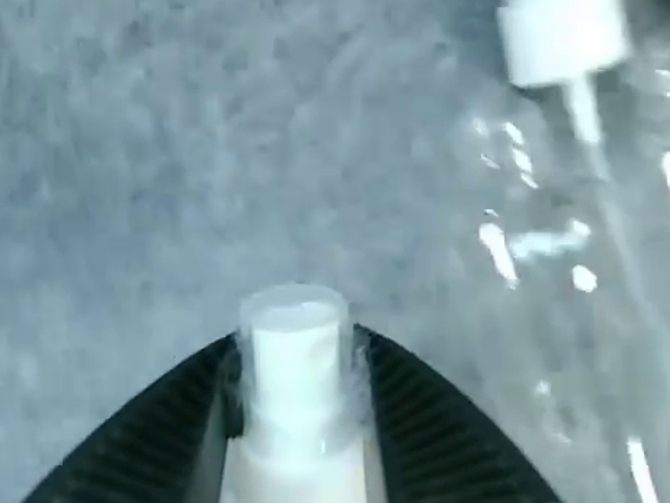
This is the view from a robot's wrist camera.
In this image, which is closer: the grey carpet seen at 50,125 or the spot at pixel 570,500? grey carpet seen at 50,125
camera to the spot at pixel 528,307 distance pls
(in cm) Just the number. 17.1
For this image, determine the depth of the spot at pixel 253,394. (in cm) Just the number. 12.5
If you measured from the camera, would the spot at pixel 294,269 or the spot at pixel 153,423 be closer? spot at pixel 153,423
